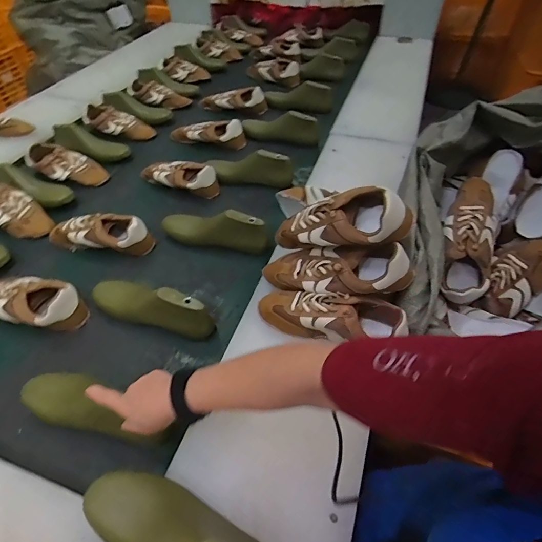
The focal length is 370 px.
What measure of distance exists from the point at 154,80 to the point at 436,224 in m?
1.158

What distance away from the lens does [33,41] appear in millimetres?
1728

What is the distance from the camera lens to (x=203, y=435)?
0.503 meters

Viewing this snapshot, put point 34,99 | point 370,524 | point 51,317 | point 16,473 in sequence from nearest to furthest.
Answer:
point 370,524 → point 16,473 → point 51,317 → point 34,99

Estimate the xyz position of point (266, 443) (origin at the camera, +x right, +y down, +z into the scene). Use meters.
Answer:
(-0.006, 0.230, 0.489)

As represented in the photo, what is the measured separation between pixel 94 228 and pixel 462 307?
0.767 metres

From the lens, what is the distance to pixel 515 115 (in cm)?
68.9

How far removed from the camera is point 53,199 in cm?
92.0

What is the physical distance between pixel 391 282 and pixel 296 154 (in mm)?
730

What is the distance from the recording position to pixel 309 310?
1.894ft

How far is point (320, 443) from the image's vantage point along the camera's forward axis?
47.1cm

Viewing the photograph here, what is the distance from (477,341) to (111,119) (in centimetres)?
124.9

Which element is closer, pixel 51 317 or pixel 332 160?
pixel 51 317

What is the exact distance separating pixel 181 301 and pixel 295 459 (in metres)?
0.307

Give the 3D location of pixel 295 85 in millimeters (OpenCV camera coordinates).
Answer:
(96, -729, 1443)

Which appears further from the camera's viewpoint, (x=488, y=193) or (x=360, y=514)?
(x=488, y=193)

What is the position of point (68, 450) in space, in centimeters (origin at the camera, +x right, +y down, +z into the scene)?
(-30.2, 26.6, 54.7)

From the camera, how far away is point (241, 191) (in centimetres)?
99.1

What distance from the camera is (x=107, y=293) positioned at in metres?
0.678

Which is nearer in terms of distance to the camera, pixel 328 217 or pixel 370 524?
pixel 370 524

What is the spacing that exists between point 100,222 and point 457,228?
2.367 feet

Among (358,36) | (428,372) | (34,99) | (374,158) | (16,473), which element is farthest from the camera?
(358,36)

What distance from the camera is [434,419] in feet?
0.881
